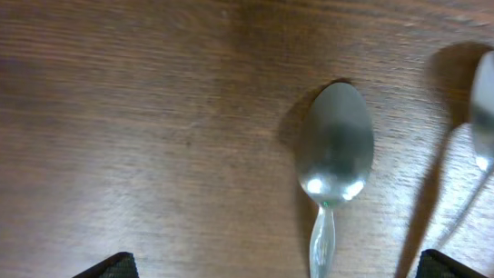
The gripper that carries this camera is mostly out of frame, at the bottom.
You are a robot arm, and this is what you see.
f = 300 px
Left/right offset of the spoon near (x=336, y=140) with respect to the end effector? Use cm. Just the number. Positive means right. -> 2.1
Estimate the camera's range to the metal handle near (x=321, y=244). Use cm. Just the number. -> 15.1
How far forward of the tool tip is the spoon near (x=336, y=140), along the tool axis? Use cm. Just the number. -> 2.5
Left or right of the gripper: the metal handle near (x=321, y=244)? -> right
